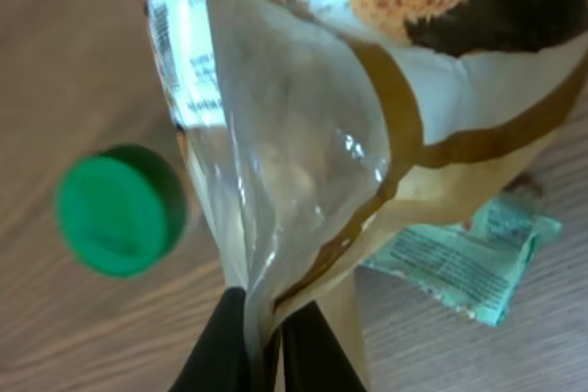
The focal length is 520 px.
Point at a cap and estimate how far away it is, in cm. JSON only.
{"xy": [121, 200], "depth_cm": 25.5}
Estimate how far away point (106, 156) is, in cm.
25.3
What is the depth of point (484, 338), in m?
0.301
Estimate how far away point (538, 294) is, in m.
0.286
